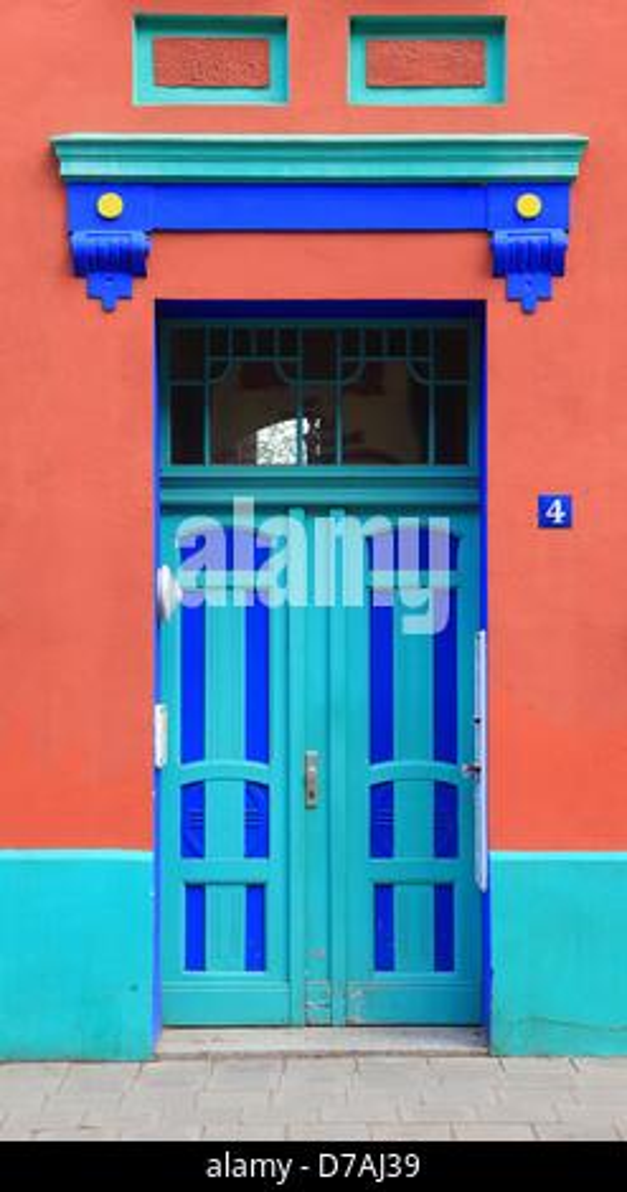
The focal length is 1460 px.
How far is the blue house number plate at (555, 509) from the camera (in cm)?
595.3
